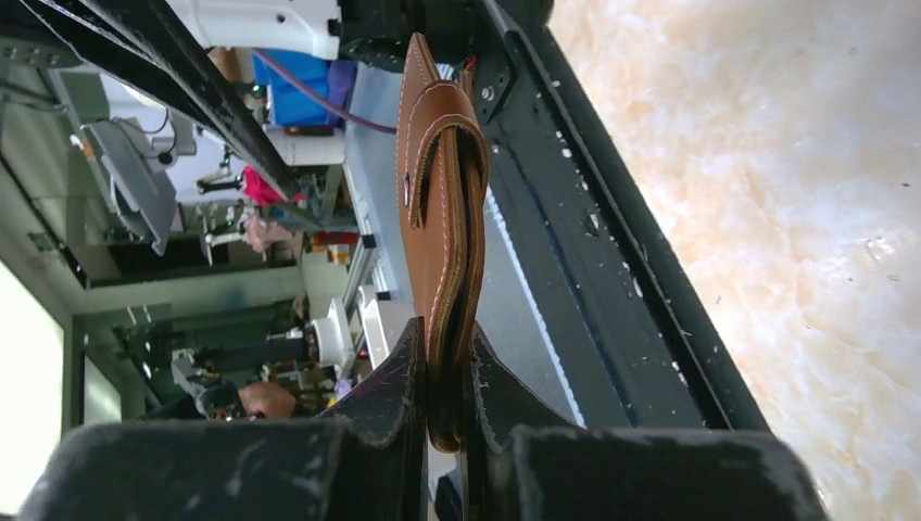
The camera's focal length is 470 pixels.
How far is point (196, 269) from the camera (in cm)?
476.0
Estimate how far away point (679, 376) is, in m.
0.31
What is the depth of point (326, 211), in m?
3.90
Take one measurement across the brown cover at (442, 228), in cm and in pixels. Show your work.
Physical span ≈ 9.4 cm
Endpoints: (442, 80), (442, 449)
Apparent span = 449 − 80 = 369 px
